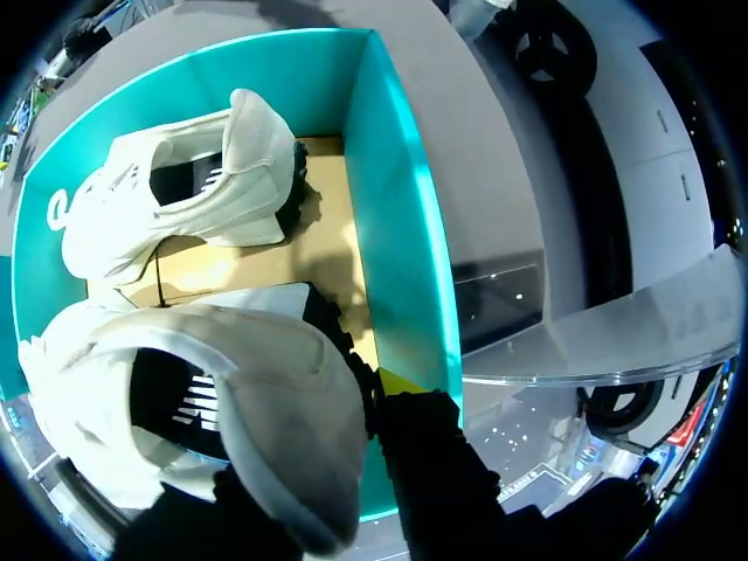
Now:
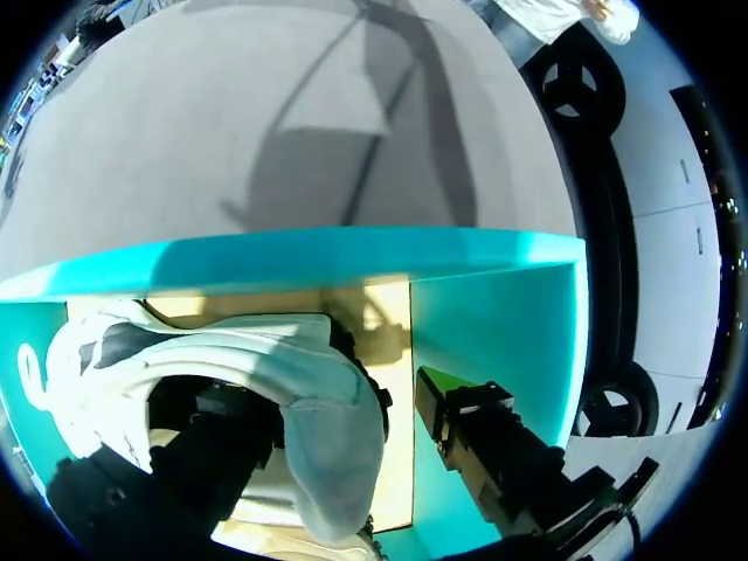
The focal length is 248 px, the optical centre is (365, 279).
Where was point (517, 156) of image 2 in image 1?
[438, 73]
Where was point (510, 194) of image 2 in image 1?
[429, 93]
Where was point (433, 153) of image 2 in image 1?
hidden
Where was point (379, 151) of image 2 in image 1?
hidden
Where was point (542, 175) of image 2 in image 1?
[467, 86]
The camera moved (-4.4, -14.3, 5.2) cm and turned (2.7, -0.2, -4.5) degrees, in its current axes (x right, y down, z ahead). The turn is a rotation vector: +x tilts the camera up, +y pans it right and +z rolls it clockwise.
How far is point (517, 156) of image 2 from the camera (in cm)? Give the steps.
Match in image 1: (438, 73)
Lens distortion: too large to triangulate
Estimated depth ≈ 22.6 cm
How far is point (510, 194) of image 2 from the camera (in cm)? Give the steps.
Match in image 1: (429, 93)
Lens distortion: too large to triangulate
Estimated depth ≈ 21.7 cm
